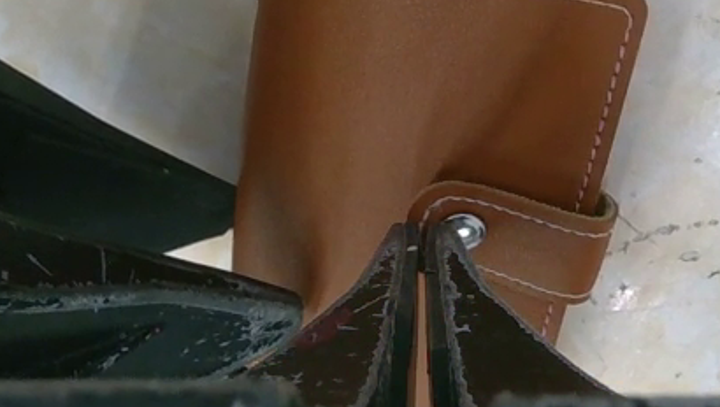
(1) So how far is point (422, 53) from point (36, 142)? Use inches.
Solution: 2.9 in
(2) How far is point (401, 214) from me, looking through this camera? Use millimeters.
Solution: 161 mm
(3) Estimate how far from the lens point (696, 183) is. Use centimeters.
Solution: 15.2 cm
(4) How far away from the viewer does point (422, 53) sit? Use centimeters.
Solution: 14.7 cm
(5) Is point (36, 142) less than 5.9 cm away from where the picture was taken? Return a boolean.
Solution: false
